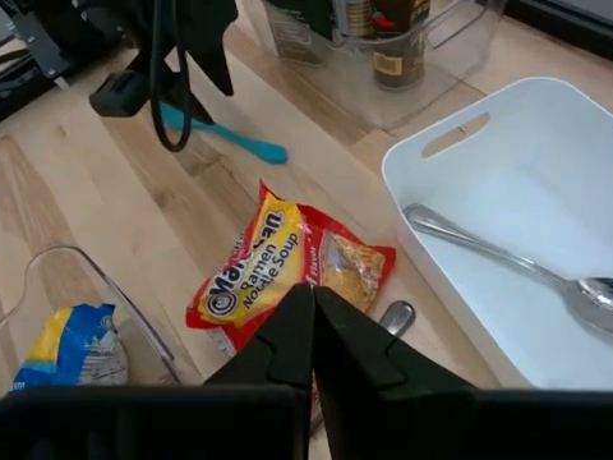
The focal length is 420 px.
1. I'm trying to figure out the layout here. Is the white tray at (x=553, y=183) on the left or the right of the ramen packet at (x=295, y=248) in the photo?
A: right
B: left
A
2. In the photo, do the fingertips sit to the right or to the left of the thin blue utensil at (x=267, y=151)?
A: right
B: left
A
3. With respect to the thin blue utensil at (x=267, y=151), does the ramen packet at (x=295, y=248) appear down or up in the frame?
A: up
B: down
B
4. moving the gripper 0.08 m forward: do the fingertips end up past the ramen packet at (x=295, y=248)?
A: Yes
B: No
B
